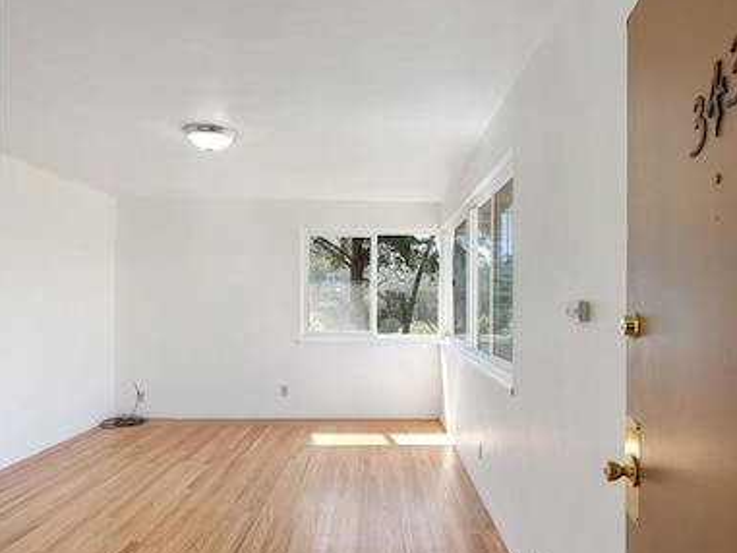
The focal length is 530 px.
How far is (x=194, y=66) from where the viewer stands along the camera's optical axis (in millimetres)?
2487

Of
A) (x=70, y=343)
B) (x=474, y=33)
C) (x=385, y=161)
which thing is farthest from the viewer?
(x=70, y=343)

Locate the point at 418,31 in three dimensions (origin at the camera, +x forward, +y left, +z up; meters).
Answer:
(2.12, -0.21, 0.97)

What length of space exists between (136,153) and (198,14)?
231 centimetres

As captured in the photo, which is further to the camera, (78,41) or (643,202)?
(78,41)

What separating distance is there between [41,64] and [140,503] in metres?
2.54

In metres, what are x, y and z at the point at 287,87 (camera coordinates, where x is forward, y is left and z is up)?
(2.70, 0.39, 0.94)

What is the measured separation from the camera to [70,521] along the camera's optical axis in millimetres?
3119

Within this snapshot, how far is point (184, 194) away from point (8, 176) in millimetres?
1699

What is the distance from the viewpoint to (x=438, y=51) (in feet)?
7.49

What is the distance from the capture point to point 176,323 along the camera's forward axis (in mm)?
5826

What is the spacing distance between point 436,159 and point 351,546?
2730 millimetres

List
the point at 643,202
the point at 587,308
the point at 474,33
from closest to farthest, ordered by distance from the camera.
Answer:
the point at 643,202, the point at 587,308, the point at 474,33

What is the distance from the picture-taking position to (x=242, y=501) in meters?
3.35

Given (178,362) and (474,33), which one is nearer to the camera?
(474,33)

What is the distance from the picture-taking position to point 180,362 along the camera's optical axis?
19.0 feet

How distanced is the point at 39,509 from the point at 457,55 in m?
3.54

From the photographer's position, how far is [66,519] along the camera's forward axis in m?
3.15

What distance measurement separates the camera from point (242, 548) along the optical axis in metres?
2.69

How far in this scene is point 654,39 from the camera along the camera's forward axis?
0.89m

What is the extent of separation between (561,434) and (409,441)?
310 centimetres

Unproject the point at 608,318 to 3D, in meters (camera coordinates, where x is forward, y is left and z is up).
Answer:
(1.46, -0.69, -0.12)
